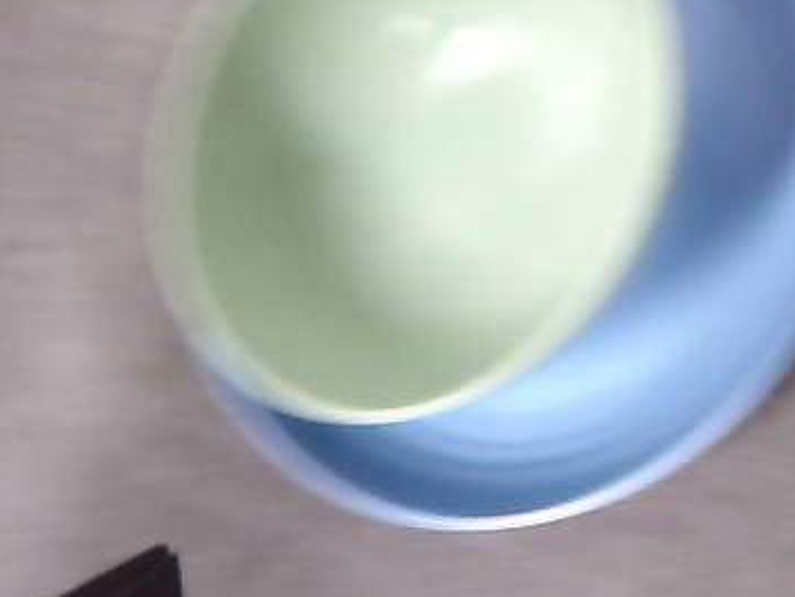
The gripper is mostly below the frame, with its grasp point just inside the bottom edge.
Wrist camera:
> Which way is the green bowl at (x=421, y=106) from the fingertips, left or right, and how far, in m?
Left 0.037 meters
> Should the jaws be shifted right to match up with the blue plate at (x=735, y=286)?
Yep
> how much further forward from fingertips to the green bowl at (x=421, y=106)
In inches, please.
7.2 inches
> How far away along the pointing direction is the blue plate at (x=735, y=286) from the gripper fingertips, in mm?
139 millimeters
